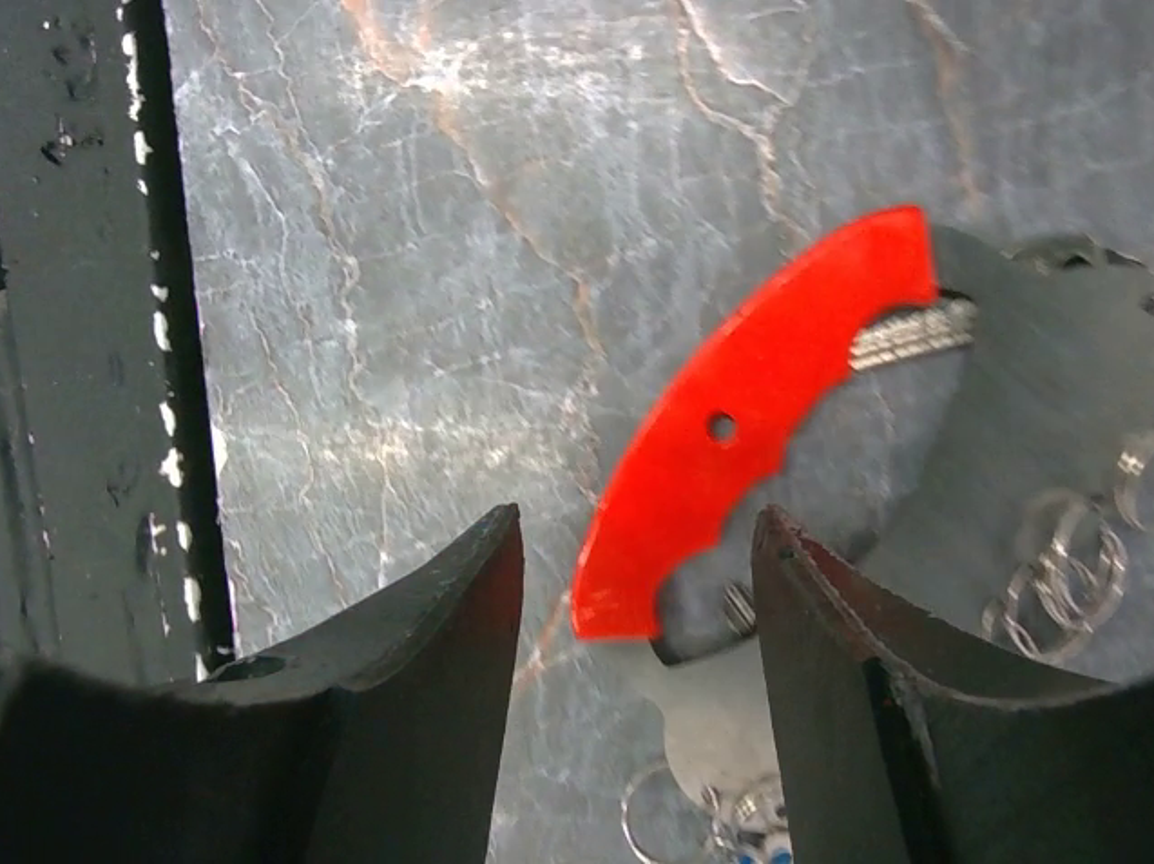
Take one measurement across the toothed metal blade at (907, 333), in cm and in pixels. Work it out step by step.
True size ≈ 2.6 cm
Opposite edges: (850, 348), (975, 317)
Apparent size = √((975 − 850)² + (348 − 317)²) = 129 px
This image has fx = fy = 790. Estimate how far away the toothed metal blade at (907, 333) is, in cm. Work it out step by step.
Distance = focal length × true size / apparent size = 790 × 2.6 / 129 = 15.9 cm
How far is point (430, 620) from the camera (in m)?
0.089
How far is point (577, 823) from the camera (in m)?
0.195
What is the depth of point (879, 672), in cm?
7.3
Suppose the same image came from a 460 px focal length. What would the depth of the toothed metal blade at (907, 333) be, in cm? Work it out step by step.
Distance = focal length × true size / apparent size = 460 × 2.6 / 129 = 9.3 cm
